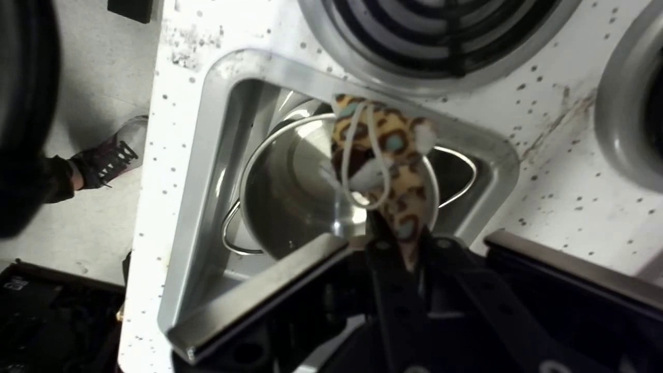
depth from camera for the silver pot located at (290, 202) 26.8cm
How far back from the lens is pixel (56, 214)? 91.8cm
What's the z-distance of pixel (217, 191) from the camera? 23.2cm
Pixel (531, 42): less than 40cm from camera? yes
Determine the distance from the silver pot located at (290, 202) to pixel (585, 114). 18.5cm
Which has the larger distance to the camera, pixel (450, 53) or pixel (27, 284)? pixel (27, 284)
